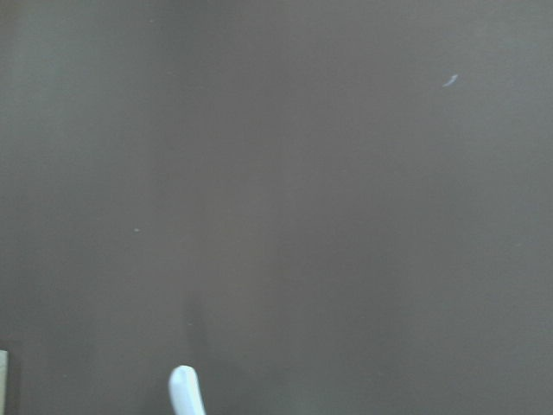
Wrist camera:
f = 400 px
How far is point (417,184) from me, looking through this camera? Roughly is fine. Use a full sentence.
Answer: The camera is separated from point (417,184) by 11 inches.
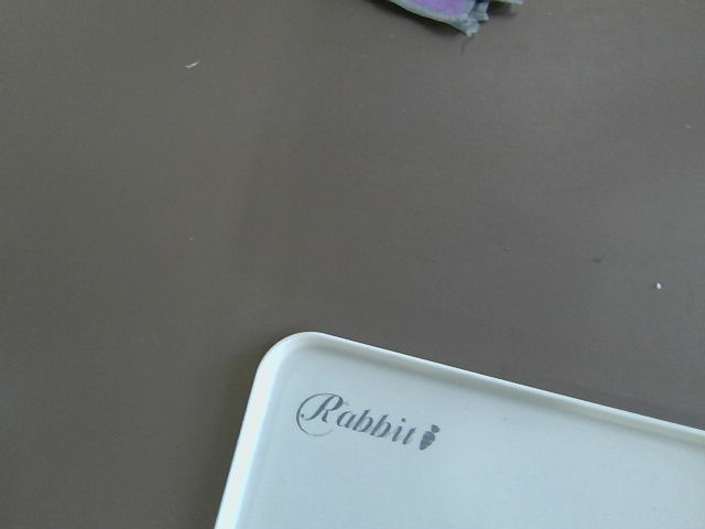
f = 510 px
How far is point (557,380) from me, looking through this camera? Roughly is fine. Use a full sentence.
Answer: The camera is separated from point (557,380) by 12 inches.
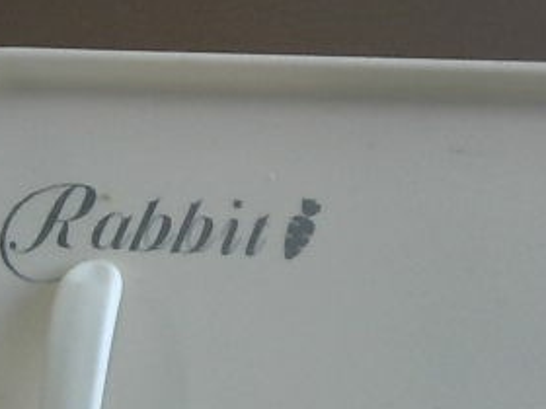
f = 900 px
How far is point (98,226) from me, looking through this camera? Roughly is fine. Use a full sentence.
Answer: The camera is separated from point (98,226) by 10 inches.
